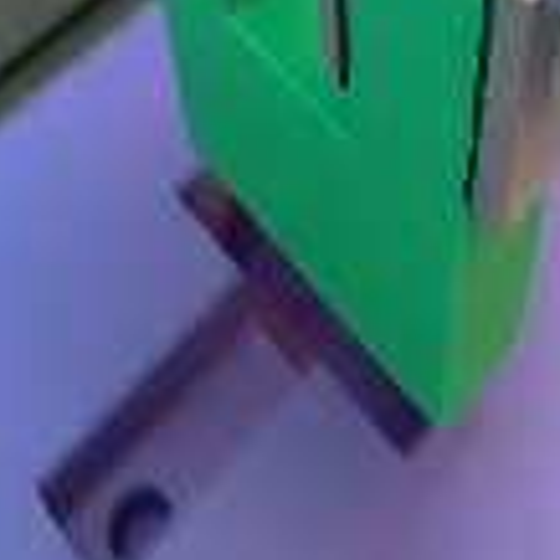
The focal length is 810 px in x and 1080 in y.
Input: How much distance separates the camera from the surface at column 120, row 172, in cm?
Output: ~27.7 cm
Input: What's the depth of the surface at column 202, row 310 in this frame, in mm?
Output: ~249 mm
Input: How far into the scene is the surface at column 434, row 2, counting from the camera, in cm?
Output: ~12.3 cm
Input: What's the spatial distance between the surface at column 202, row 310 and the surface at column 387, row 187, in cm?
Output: ~10.2 cm
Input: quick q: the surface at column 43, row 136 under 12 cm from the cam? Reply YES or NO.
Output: NO
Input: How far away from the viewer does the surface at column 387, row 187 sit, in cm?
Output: ~15.9 cm
